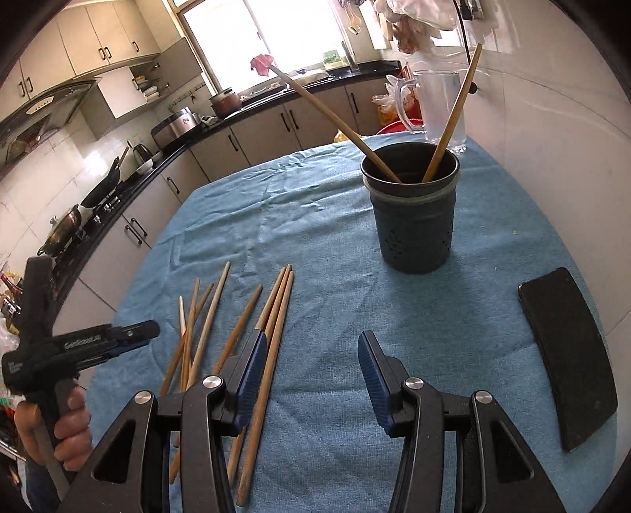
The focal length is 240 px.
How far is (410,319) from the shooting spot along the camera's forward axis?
19.1 cm

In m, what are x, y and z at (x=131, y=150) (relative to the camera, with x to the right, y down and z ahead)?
(-1.418, -0.966, 1.336)

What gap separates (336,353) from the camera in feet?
0.636

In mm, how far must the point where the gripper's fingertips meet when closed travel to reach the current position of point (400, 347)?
89

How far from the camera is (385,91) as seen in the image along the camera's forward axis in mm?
1015

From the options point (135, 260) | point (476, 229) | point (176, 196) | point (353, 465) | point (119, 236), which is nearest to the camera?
point (353, 465)

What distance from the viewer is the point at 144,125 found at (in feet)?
4.766

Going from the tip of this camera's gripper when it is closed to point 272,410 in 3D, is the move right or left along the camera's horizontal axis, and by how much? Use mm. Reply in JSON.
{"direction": "left", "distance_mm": 33}

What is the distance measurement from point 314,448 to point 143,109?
7.713 ft

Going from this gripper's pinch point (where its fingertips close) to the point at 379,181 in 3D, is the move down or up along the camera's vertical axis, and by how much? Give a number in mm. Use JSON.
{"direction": "up", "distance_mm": 102}

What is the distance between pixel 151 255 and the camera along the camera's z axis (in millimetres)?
440

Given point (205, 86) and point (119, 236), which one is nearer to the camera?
point (119, 236)

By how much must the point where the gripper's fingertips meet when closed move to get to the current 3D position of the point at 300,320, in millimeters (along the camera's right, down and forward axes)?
(-11, 9, 98)

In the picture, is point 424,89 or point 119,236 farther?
point 119,236

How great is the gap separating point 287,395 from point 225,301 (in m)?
0.144

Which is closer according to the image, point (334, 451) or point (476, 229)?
point (334, 451)

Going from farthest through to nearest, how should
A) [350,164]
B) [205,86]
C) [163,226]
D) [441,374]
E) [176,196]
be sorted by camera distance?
[205,86] > [176,196] > [163,226] > [350,164] > [441,374]

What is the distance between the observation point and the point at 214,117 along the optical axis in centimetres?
159.0

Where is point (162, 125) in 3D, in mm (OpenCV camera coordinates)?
(-1009, -1001, 1185)

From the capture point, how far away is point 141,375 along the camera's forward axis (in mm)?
239

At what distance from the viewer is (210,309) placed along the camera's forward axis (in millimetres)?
265

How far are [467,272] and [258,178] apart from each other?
1.430ft

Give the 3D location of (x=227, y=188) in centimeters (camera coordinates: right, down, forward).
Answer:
(-19.3, -19.6, 51.4)

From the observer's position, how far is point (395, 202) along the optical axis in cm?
16.2

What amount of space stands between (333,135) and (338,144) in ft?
3.190

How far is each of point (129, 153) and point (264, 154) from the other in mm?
1136

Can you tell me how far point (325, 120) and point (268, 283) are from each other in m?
1.306
